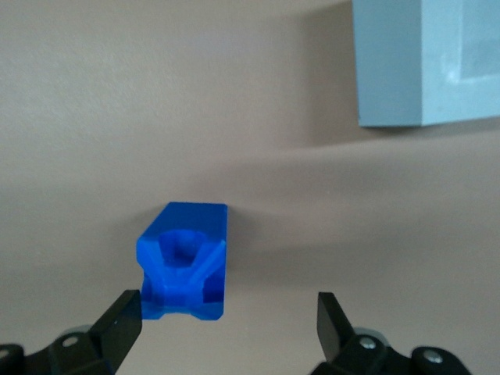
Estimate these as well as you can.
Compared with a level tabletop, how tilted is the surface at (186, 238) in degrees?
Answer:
28
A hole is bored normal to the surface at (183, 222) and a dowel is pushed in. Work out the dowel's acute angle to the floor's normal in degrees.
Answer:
88
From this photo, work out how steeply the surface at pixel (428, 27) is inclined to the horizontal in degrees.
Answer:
1
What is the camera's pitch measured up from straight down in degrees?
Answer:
11
